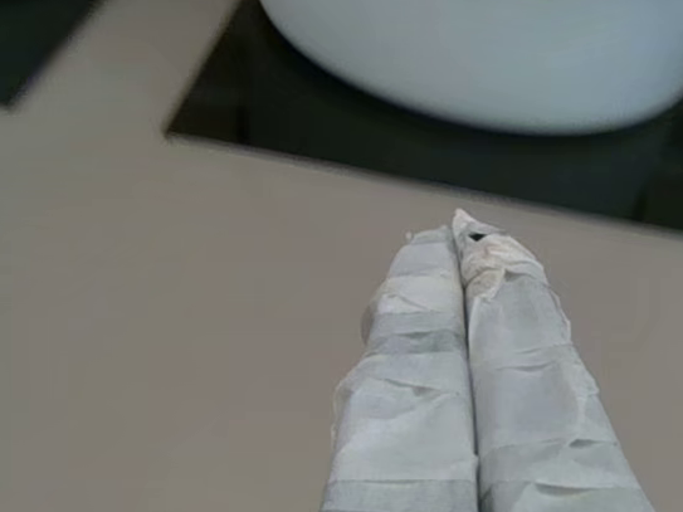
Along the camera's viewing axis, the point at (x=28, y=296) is 33.8 cm out.
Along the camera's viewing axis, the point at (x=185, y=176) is 40.3 cm out.
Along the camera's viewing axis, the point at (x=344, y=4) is 45.5 cm out.
